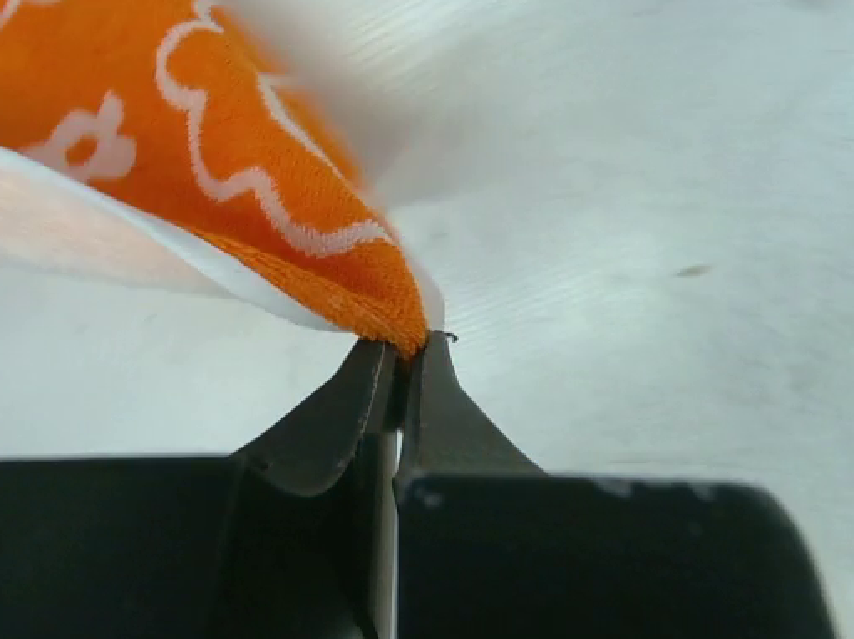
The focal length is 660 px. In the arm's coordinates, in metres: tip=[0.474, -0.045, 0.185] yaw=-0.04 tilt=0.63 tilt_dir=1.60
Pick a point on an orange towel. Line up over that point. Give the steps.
Orange towel: pixel (57, 40)
Going straight down, the gripper lands at: (440, 212)
Error right in the image: about -0.170 m
Error up in the image: about 0.077 m
Image right, in the arm's axes = (cos(yaw), sin(yaw)) = (cos(-0.04), sin(-0.04)) = (0.999, -0.040)
Image up, in the arm's axes = (-sin(yaw), cos(yaw)) = (0.040, 0.999)
Move = error right * image right + error up * image up = -0.170 * (0.999, -0.040) + 0.077 * (0.040, 0.999) = (-0.167, 0.084) m
Goal = tip + move = (0.474, -0.045) + (-0.167, 0.084) = (0.307, 0.039) m
Distance to move = sqrt((-0.167)^2 + 0.084^2) = 0.187 m
Already lined up (within 0.02 m)? 0.187 >= 0.02, so no
